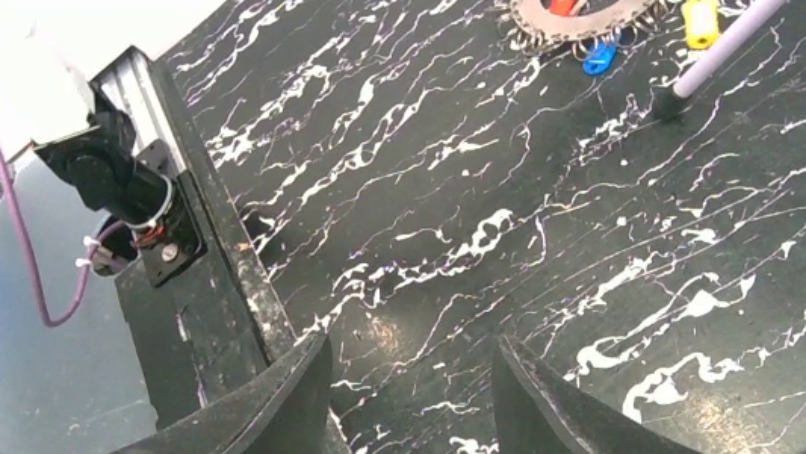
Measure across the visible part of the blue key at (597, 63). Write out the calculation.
True size ≈ 3.1 cm
Edge pixels: (589, 75), (611, 44)
Size in the image = √((611 - 589)² + (75 - 44)²) = 38 px
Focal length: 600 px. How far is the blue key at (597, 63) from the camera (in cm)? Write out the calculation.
Depth = focal length · true size / size in the image = 600 · 3.1 / 38 = 48.9 cm
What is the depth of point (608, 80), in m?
0.471
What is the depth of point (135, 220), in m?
0.604
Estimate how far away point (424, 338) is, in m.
0.447
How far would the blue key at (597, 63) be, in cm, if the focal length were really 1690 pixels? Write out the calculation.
Depth = focal length · true size / size in the image = 1690 · 3.1 / 38 = 137.9 cm
